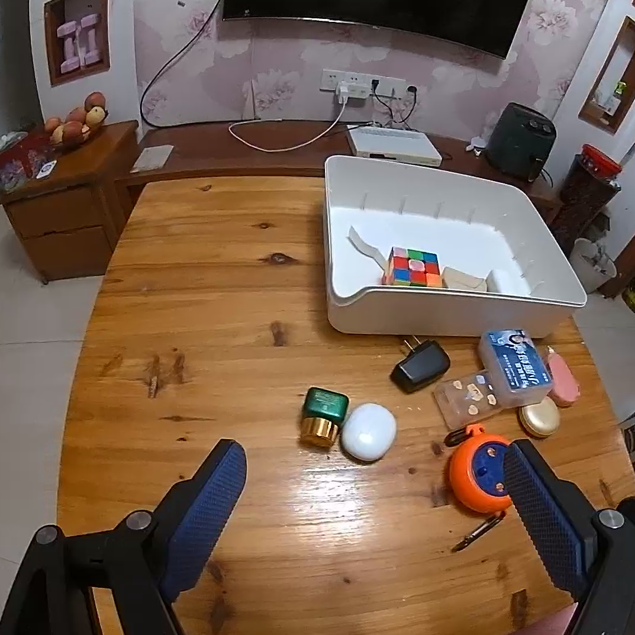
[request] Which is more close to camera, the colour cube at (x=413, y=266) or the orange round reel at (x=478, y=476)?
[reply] orange round reel
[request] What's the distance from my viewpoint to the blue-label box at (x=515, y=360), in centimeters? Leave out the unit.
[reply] 36.4
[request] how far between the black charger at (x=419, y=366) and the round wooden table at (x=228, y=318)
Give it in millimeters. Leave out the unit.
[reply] 206
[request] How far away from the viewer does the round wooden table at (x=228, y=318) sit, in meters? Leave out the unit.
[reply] 0.367
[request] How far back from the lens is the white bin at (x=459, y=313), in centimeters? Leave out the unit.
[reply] 36.8
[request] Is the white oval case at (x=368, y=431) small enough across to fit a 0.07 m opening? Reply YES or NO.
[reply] YES
